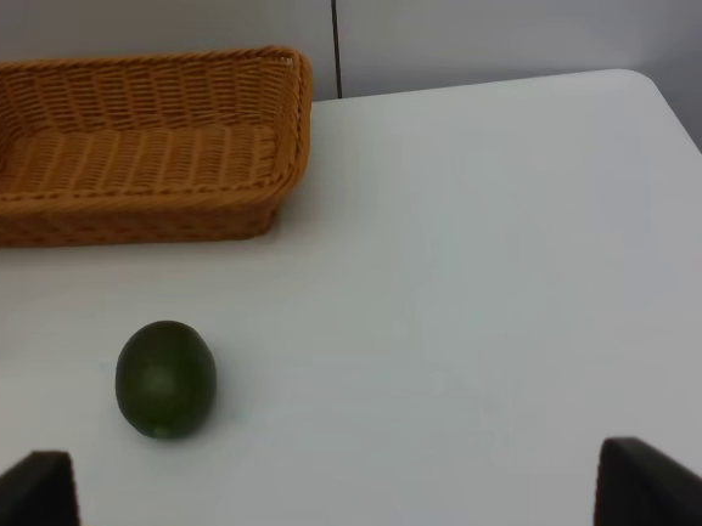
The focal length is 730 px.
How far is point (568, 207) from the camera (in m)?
0.542
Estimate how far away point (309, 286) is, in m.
0.513
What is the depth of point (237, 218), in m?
0.525
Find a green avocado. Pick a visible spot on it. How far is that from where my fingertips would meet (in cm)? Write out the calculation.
Where the fingertips would meet: at (338, 484), depth ≈ 12.0 cm
Green avocado: at (164, 378), depth ≈ 40.8 cm
Ahead = object depth - fingertip depth = 40.8 - 12.0 = 28.8 cm
Right of the fingertips ≈ -8.6 cm
Down from the fingertips ≈ 1.5 cm
Distance = sqrt(ahead^2 + right^2 + down^2) = sqrt(28.8^2 + (-8.6)^2 + 1.5^2) = 30.1 cm
